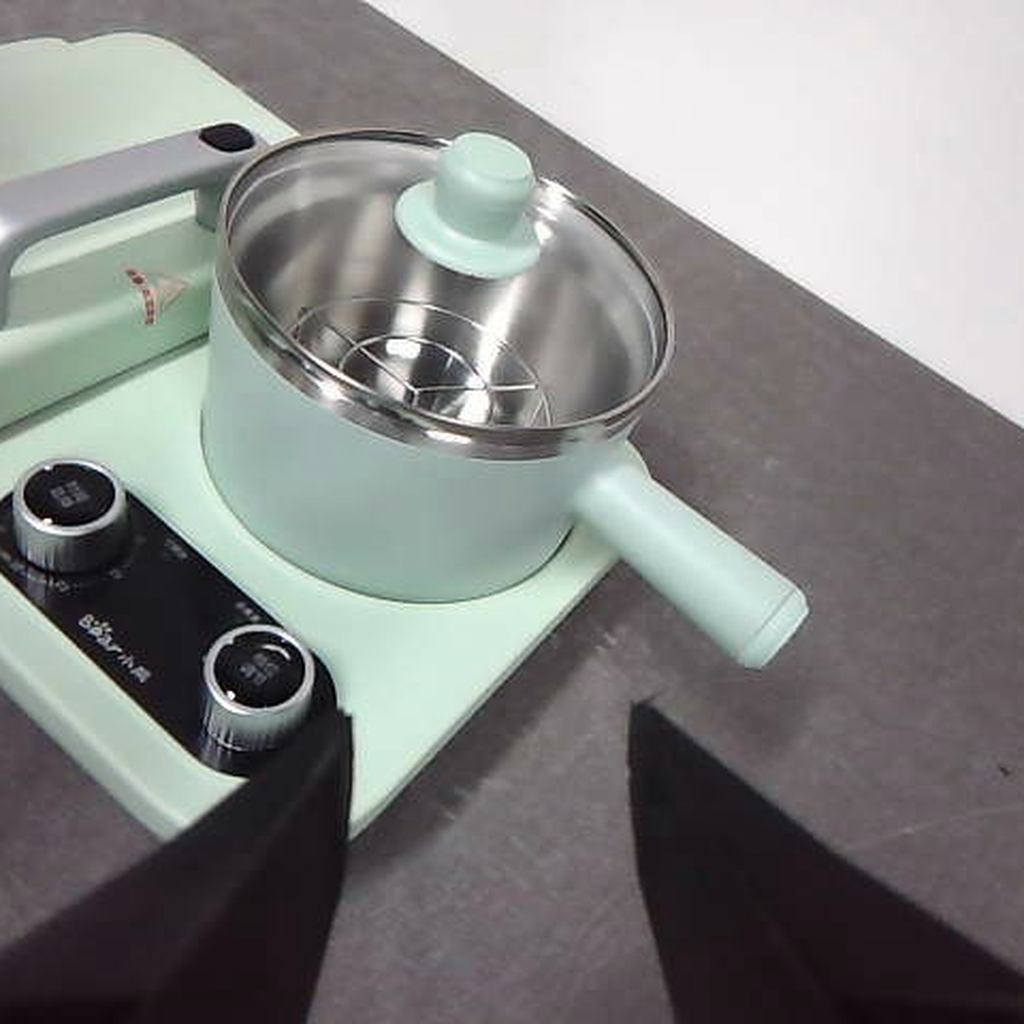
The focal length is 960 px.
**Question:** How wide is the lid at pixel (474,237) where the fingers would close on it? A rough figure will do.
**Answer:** That'd be about 0.10 m.

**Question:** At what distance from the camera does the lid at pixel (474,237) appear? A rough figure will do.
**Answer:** I'd estimate 0.30 m.

